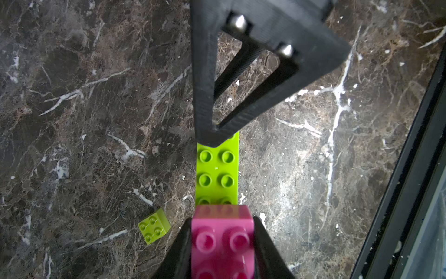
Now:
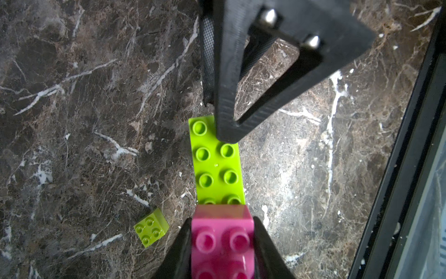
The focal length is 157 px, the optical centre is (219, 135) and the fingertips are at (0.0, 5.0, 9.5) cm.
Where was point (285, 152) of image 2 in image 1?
[284, 162]
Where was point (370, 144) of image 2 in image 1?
[372, 160]
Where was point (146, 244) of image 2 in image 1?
[148, 241]
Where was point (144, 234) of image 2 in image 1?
[147, 231]
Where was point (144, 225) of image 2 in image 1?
[148, 223]
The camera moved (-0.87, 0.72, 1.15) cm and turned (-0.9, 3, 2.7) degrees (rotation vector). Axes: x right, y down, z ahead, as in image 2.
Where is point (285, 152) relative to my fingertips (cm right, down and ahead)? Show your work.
In image 1: (284, 162)
Lens distortion: small
Without the rotation = (284, 162) rotated by (0.9, -3, -2.7) degrees = (276, 156)
Shift in x = 276 − 285 = -9 px, too small to triangulate
Depth by eye ≈ 22.9 cm
Right of the camera ≈ 9.7 cm
Down from the camera ≈ 2.3 cm
Offset = (right, down, depth) − fingertips = (9.7, 2.3, 22.9) − (0.0, 5.0, 9.5) = (9.7, -2.7, 13.4) cm
Is that point where the fingertips would close? no
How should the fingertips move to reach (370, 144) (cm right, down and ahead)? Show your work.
In image 1: (372, 160)
Lens distortion: small
Without the rotation = (372, 160) rotated by (0.9, -3, -2.7) degrees = (357, 150)
Shift in x = 357 − 370 = -13 px
Pixels from centre = 357 − 219 = 138 px
Depth = (focal length × move right − pixels from centre × move ahead) / shift = (157 × (-0.87) − 138 × 1.15) / (-13) = (-136.59 − 158.7) / (-13) = -295.29 / (-13) = 22.7 cm
Right of the camera ≈ 22.1 cm
Down from the camera ≈ 1.3 cm
Offset = (right, down, depth) − fingertips = (22.1, 1.3, 22.7) − (0.0, 5.0, 9.5) = (22.1, -3.7, 13.2) cm
Is that point where the fingertips would close? no
